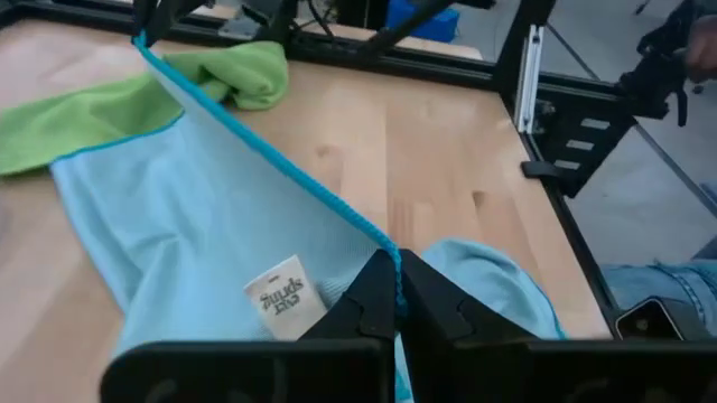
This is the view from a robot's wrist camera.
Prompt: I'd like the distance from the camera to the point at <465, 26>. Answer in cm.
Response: 299.4 cm.

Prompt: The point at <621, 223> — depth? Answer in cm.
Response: 162.9 cm.

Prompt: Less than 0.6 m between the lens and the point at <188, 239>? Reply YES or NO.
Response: YES.

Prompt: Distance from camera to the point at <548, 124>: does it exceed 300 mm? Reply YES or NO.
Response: YES.

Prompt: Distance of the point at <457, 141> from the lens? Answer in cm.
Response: 46.2 cm.

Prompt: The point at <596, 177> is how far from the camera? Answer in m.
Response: 1.860 m.

